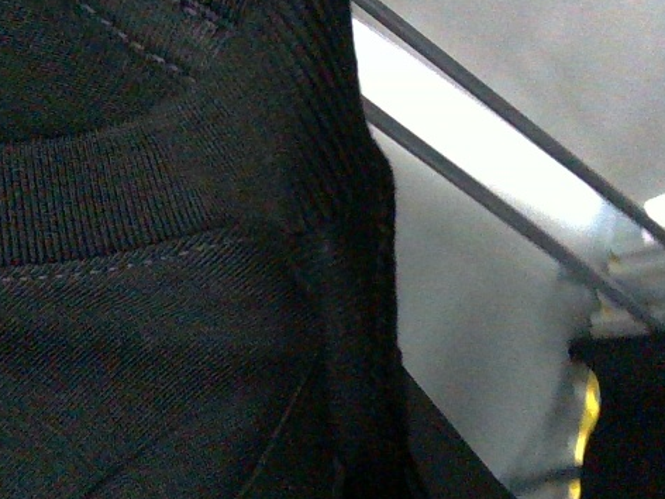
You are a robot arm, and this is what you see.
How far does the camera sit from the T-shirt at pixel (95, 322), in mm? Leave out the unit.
100

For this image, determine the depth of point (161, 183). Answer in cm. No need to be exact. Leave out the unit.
10

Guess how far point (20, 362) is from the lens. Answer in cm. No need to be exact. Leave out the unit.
10

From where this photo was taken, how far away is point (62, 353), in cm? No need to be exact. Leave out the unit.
10

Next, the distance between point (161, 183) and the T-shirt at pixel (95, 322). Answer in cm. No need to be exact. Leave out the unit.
3

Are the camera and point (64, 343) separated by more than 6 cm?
Yes.

